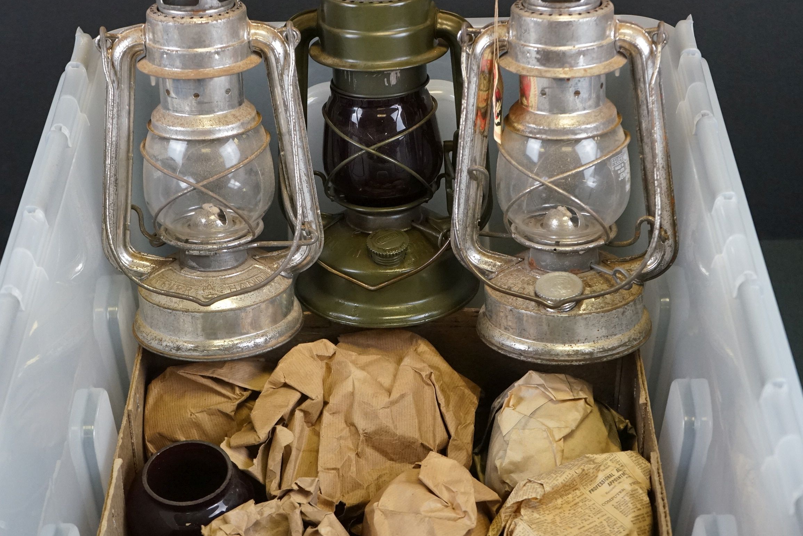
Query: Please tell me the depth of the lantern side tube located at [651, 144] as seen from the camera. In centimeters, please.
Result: The camera is 92 cm from the lantern side tube located at [651, 144].
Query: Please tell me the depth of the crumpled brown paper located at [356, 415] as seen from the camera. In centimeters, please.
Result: The camera is 95 cm from the crumpled brown paper located at [356, 415].
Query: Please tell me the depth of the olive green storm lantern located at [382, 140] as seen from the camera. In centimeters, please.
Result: The camera is 100 cm from the olive green storm lantern located at [382, 140].
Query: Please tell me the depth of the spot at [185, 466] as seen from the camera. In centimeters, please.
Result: The camera is 93 cm from the spot at [185, 466].
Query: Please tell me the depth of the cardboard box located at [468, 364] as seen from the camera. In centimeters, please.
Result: The camera is 107 cm from the cardboard box located at [468, 364].
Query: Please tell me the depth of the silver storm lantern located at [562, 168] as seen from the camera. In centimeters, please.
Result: The camera is 92 cm from the silver storm lantern located at [562, 168].
